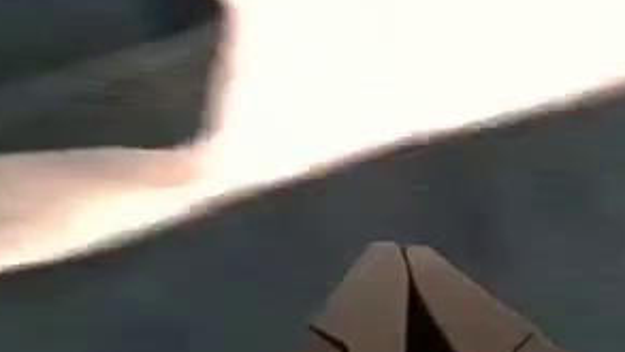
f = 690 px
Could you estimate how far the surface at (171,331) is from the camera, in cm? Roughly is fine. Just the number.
18
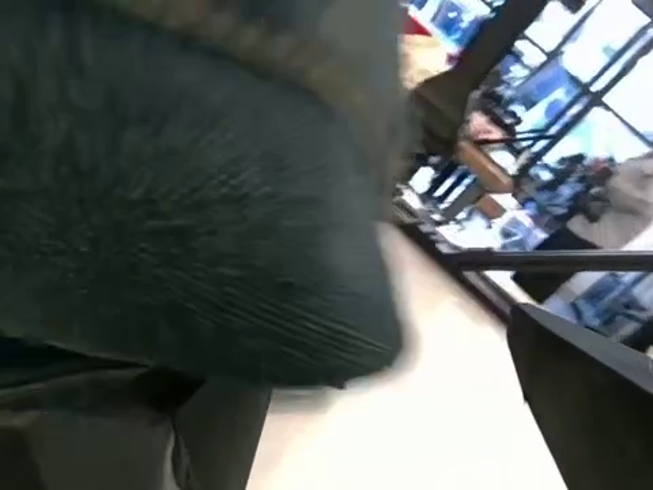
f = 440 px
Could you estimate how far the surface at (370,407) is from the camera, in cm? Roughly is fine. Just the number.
31
